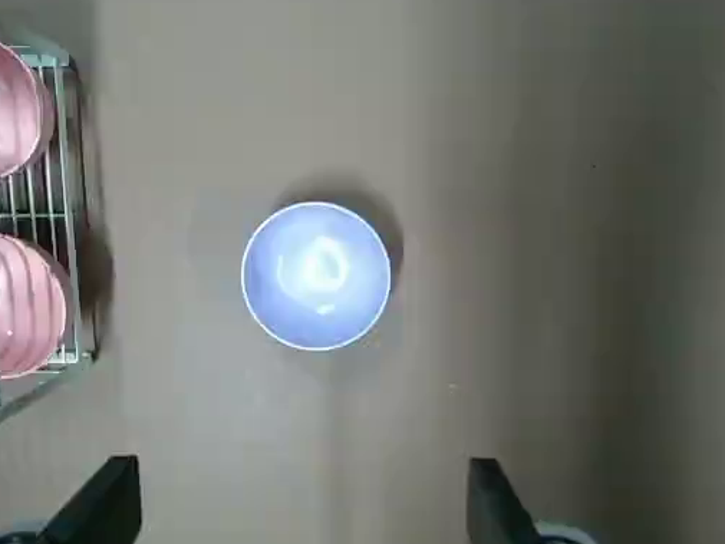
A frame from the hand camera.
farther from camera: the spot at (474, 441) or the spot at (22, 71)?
the spot at (474, 441)
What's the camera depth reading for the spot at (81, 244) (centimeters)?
55.4 centimetres
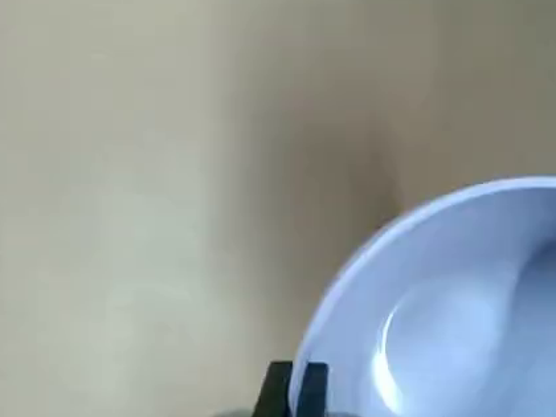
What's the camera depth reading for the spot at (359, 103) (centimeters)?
24.1 centimetres
